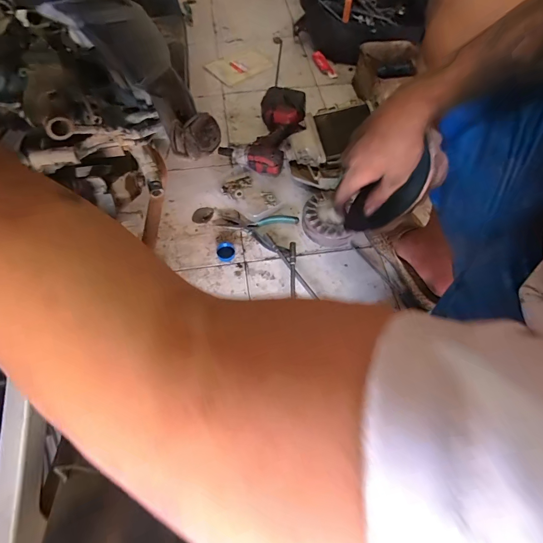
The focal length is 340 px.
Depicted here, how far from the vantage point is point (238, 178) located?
84.7 centimetres

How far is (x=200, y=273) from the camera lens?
2.385 ft

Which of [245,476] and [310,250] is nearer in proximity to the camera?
[245,476]

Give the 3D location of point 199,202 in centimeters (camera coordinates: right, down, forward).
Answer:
(-17.9, -16.9, 81.9)

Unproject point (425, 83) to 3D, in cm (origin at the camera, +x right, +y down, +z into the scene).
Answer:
(15.9, -19.5, 34.4)

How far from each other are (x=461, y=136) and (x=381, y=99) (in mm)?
564

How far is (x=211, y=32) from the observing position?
1254mm

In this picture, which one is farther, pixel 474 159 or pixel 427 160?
pixel 474 159

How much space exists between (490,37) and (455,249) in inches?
10.52

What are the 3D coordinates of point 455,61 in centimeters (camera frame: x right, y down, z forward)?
(18.5, -21.1, 33.2)

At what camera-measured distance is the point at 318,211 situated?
747 millimetres

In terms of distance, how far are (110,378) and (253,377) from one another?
0.041m

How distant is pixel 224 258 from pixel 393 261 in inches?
14.11

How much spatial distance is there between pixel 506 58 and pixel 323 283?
1.569ft

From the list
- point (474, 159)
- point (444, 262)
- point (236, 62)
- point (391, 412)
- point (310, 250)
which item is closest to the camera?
point (391, 412)

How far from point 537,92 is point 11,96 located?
616 millimetres

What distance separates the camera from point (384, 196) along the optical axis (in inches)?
16.05

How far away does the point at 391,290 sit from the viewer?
704 mm

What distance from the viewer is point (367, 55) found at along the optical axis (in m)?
0.992

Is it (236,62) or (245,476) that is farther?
(236,62)

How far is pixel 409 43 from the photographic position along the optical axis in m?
1.003

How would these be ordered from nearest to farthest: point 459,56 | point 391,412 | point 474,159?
point 391,412
point 459,56
point 474,159

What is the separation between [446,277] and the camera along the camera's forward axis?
0.616 metres
